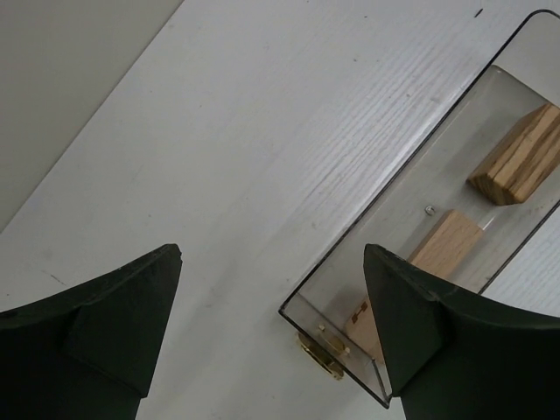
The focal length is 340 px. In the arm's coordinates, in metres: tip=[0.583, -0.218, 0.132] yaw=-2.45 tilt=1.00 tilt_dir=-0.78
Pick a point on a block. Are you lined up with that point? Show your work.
Block: at (526, 157)
Spot straight below the gripper: (295, 251)
Gap right in the image ≈ 0.147 m
Gap up in the image ≈ 0.057 m
Image right, in the arm's axes = (cos(yaw), sin(yaw)) = (cos(-2.45), sin(-2.45)) = (-0.770, -0.638)
Image up, in the arm's axes = (-sin(yaw), cos(yaw)) = (0.638, -0.770)
Move = gap right * image right + gap up * image up = 0.147 * (-0.770, -0.638) + 0.057 * (0.638, -0.770) = (-0.077, -0.138) m
Goal = tip + move = (0.583, -0.218) + (-0.077, -0.138) = (0.506, -0.356) m
Length of the move = sqrt((-0.077)^2 + (-0.138)^2) = 0.158 m
Lined up (within 0.02 m)? 0.158 >= 0.02, so no
